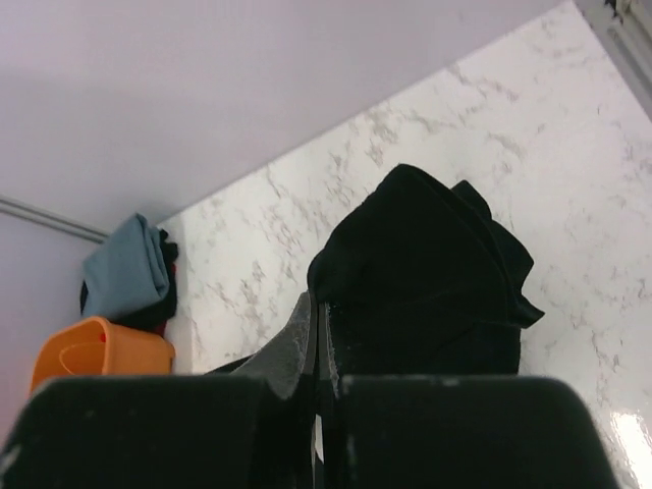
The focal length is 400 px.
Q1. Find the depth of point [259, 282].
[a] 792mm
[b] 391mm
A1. a

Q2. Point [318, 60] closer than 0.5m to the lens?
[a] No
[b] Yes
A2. a

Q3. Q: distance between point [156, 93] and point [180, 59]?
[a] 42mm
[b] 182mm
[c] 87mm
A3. c

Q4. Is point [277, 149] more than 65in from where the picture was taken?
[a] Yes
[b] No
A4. b

